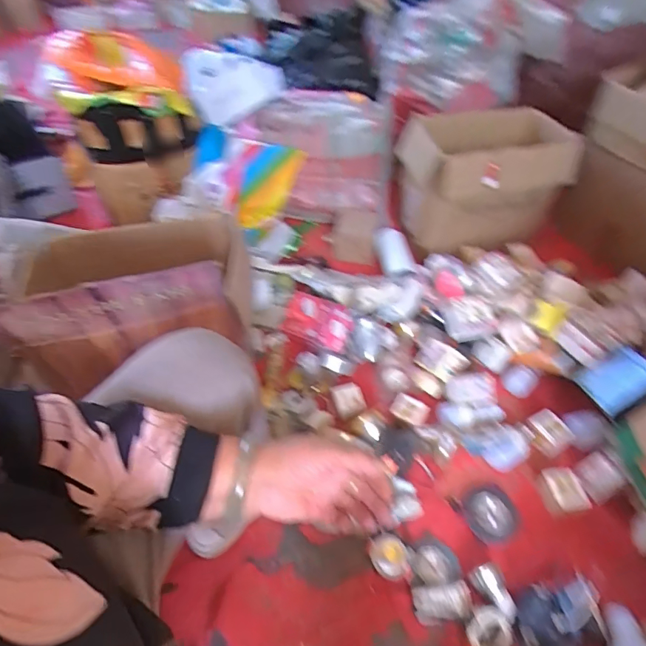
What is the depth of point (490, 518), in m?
0.765
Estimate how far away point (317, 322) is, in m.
0.986
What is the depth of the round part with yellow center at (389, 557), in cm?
71.9
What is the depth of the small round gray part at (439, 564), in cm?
72.6
